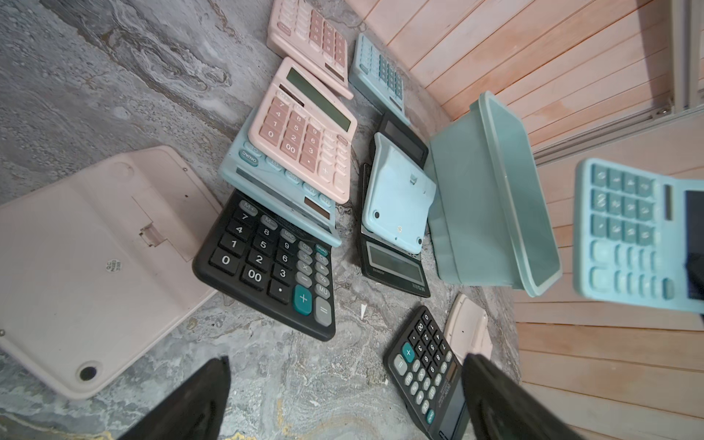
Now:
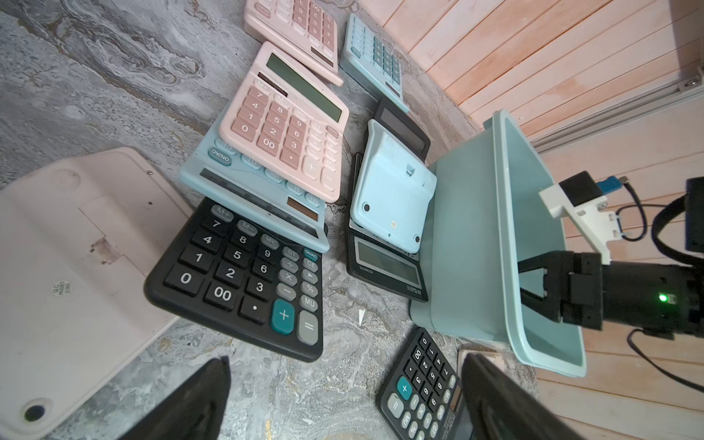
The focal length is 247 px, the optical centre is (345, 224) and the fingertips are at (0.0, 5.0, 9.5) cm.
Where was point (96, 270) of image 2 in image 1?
[143, 252]
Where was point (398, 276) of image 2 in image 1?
[404, 275]
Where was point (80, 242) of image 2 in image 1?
[131, 226]
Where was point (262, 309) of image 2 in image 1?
[286, 292]
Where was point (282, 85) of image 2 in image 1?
[300, 96]
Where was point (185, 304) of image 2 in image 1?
[226, 281]
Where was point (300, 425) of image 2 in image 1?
[308, 406]
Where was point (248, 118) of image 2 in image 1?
[273, 125]
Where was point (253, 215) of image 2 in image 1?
[279, 209]
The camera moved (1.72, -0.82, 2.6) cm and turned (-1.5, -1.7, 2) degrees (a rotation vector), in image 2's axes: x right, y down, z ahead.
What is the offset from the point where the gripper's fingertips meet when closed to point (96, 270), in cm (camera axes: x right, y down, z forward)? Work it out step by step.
In image 1: (143, 252)
Lens distortion: small
Without the rotation = (143, 252) rotated by (1.5, 1.7, -2) degrees = (156, 252)
Disparity in x = 156 - 96 = 60 px
Pixels from centre = 156 - 345 = -189 px
Depth = (focal length * move right - pixels from centre * move ahead) / disparity = (247 * 1.72 - (-189) * 2.6) / 60 = (424.84 - (-491.4)) / 60 = 916.24 / 60 = 15.3 cm
Right of the camera: about -15.5 cm
Down from the camera: about 2.6 cm
Offset = (right, down, depth) - fingertips = (-15.5, 2.6, 15.3) - (0.0, 5.0, 9.5) = (-15.5, -2.4, 5.8) cm
Is that point where the fingertips would close? no
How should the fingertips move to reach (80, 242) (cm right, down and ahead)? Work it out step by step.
In image 1: (131, 226)
Lens distortion: small
Without the rotation = (131, 226) rotated by (1.5, 1.7, -2) degrees = (144, 227)
Disparity in x = 144 - 80 = 64 px
Pixels from centre = 144 - 345 = -201 px
Depth = (focal length * move right - pixels from centre * move ahead) / disparity = (247 * 1.72 - (-201) * 2.6) / 64 = (424.84 - (-522.6)) / 64 = 947.44 / 64 = 14.8 cm
Right of the camera: about -16.0 cm
Down from the camera: about 0.9 cm
Offset = (right, down, depth) - fingertips = (-16.0, 0.9, 14.8) - (0.0, 5.0, 9.5) = (-16.0, -4.1, 5.3) cm
Is that point where the fingertips would close? no
